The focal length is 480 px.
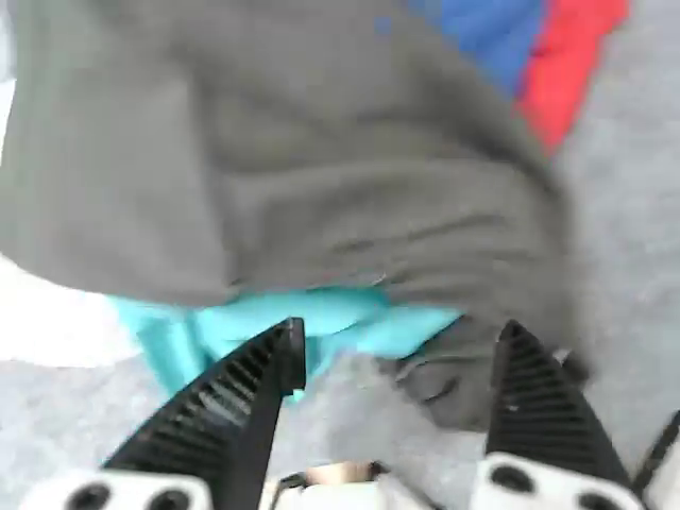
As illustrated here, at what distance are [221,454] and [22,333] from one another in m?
0.224

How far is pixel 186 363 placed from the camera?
0.250 metres

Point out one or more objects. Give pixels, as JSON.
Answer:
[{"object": "grey shirt", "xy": [320, 181]}]

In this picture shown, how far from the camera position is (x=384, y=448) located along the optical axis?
0.904 feet

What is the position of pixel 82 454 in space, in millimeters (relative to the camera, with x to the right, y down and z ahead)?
(-140, 115, 276)

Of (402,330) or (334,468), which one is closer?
(402,330)

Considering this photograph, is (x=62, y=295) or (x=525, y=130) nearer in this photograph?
(x=525, y=130)

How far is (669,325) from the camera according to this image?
0.258 meters

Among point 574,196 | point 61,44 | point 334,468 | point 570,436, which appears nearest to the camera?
point 570,436

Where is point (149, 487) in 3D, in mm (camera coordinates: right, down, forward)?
(-27, 35, 72)

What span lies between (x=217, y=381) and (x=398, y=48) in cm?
17.0

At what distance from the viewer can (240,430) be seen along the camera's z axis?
9.0 centimetres

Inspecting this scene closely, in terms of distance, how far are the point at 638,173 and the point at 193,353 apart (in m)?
0.238

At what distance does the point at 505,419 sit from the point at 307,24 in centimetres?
18.2

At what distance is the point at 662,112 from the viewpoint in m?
0.229

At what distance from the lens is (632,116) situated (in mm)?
229

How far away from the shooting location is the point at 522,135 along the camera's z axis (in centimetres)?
22.3

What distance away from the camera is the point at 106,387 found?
0.869 ft
